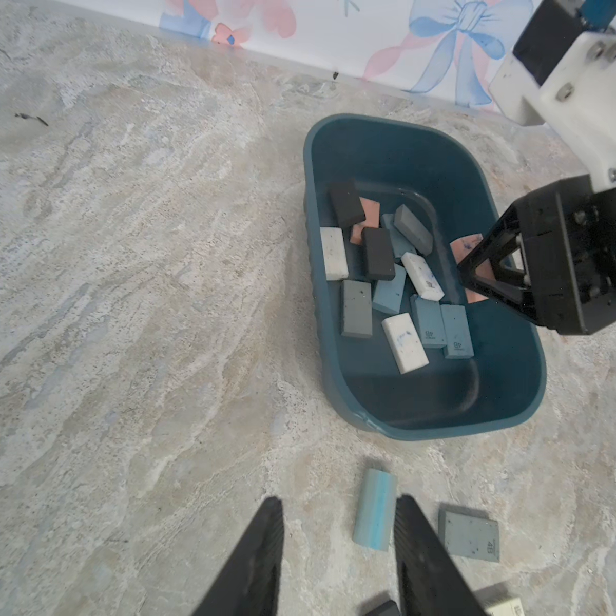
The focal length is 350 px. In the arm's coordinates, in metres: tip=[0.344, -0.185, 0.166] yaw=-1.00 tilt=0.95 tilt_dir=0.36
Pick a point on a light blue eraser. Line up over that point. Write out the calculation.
Light blue eraser: at (377, 501)
Where the gripper would land: (275, 499)
Offset right in the picture: about 0.066 m
Offset up in the picture: about -0.002 m
Picture right, in the arm's axes = (cos(yaw), sin(yaw)) = (cos(-1.00), sin(-1.00)) = (0.540, -0.841)
Picture up, in the arm's axes = (-sin(yaw), cos(yaw)) = (0.841, 0.540)
Move = offset right * picture right + offset up * picture up = 0.066 * (0.540, -0.841) + (-0.002) * (0.841, 0.540) = (0.034, -0.057) m
New position = tip + move = (0.344, -0.185) + (0.034, -0.057) = (0.378, -0.242) m
Distance to move = sqrt(0.034^2 + (-0.057)^2) = 0.066 m
Lined up before the move (within 0.02 m)? 0.066 >= 0.02, so no
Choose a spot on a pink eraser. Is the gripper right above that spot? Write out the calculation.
Pink eraser: at (370, 206)
Where the gripper would land: (275, 499)
Offset right in the picture: about 0.067 m
Offset up in the picture: about 0.229 m
Picture right, in the arm's axes = (cos(yaw), sin(yaw)) = (cos(-1.00), sin(-1.00)) = (0.540, -0.841)
Picture up, in the arm's axes = (-sin(yaw), cos(yaw)) = (0.841, 0.540)
Move = offset right * picture right + offset up * picture up = 0.067 * (0.540, -0.841) + 0.229 * (0.841, 0.540) = (0.229, 0.067) m
New position = tip + move = (0.344, -0.185) + (0.229, 0.067) = (0.573, -0.118) m
Distance to move = sqrt(0.229^2 + 0.067^2) = 0.239 m
Lined up (within 0.02 m)? 0.239 >= 0.02, so no
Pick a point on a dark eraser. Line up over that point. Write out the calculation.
Dark eraser: at (343, 193)
Where the gripper would land: (275, 499)
Offset right in the picture: about 0.039 m
Offset up in the picture: about 0.233 m
Picture right, in the arm's axes = (cos(yaw), sin(yaw)) = (cos(-1.00), sin(-1.00)) = (0.540, -0.841)
Picture up, in the arm's axes = (-sin(yaw), cos(yaw)) = (0.841, 0.540)
Move = offset right * picture right + offset up * picture up = 0.039 * (0.540, -0.841) + 0.233 * (0.841, 0.540) = (0.217, 0.093) m
New position = tip + move = (0.344, -0.185) + (0.217, 0.093) = (0.561, -0.092) m
Distance to move = sqrt(0.217^2 + 0.093^2) = 0.236 m
Lined up before the move (within 0.02 m)? 0.236 >= 0.02, so no
